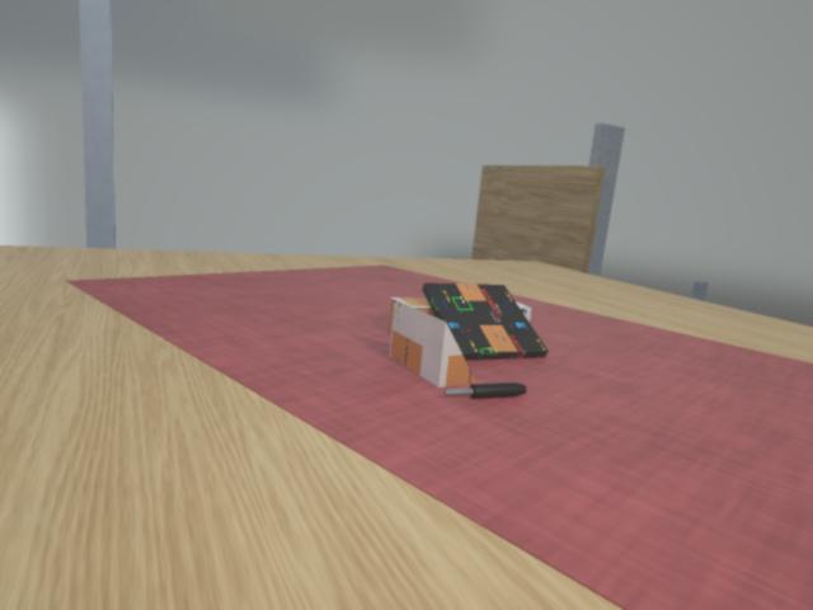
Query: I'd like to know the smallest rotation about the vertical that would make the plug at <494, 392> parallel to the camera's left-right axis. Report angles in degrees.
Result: Roughly 20°
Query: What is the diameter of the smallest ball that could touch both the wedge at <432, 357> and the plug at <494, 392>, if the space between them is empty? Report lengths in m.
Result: Roughly 0.017m
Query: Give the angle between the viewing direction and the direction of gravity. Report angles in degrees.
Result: Roughly 78°
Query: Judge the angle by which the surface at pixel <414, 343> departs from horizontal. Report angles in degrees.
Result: Roughly 90°
